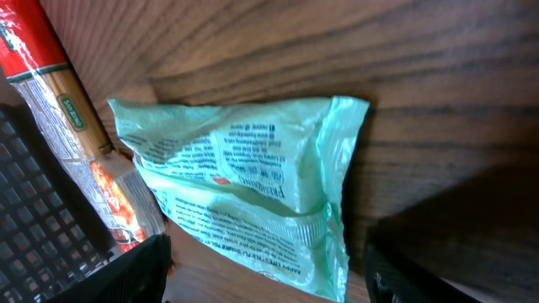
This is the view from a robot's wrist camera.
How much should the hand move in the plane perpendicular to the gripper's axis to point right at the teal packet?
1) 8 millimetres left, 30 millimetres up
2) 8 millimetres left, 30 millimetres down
1
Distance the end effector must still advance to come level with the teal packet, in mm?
7 millimetres
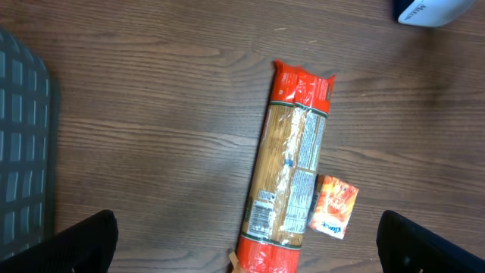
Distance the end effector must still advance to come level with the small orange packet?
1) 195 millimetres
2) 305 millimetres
1
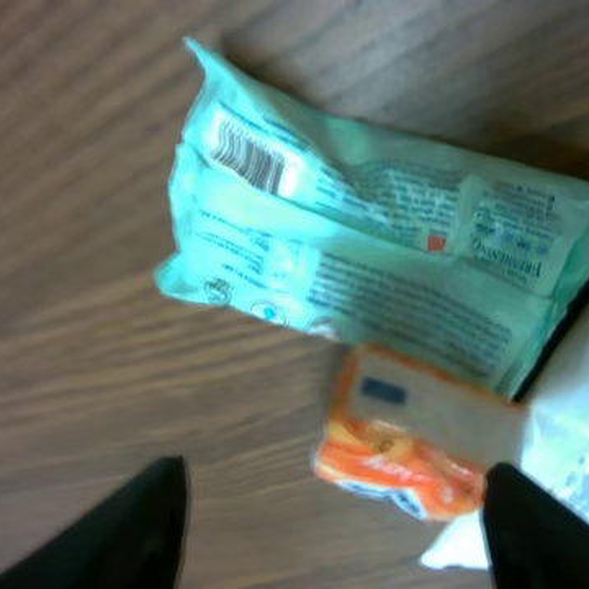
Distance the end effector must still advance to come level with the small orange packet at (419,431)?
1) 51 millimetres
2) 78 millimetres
1
